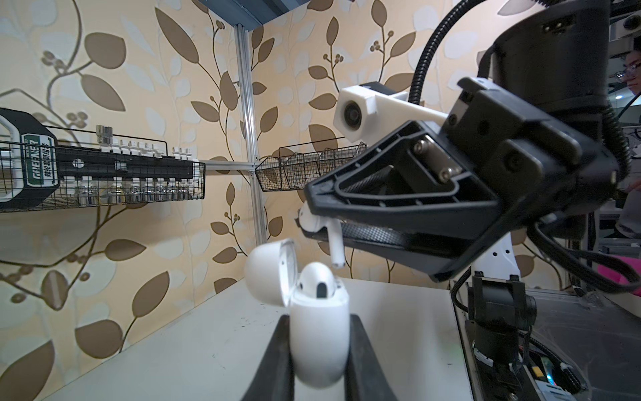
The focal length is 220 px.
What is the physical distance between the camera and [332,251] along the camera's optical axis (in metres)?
0.106

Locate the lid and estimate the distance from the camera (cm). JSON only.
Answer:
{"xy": [269, 272], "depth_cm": 8.4}

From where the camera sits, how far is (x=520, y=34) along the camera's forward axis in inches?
5.73

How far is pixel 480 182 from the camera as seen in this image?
0.097 meters

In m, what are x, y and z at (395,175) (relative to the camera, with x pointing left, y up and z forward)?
(-0.047, 0.015, 0.139)

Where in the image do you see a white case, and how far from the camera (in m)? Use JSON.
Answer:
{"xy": [319, 350], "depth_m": 0.065}

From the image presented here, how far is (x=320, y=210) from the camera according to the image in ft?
0.316

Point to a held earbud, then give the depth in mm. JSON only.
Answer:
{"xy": [317, 224], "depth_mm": 104}

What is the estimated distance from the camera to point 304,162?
79.6 cm

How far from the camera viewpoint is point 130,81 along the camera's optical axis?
57.9 cm

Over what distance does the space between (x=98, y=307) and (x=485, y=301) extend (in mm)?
787

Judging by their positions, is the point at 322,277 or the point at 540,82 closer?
the point at 322,277

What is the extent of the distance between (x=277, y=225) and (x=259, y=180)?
0.641 ft

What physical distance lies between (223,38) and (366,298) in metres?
1.016

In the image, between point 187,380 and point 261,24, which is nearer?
point 187,380

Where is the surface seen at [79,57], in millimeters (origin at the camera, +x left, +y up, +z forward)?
(532, 295, 493)

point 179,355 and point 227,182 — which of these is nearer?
point 179,355

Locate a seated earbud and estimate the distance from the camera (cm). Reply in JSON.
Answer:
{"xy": [317, 282], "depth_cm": 7.4}

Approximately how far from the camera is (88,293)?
1.622 ft

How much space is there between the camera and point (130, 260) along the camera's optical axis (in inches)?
22.23

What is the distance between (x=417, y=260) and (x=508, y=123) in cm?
7.0
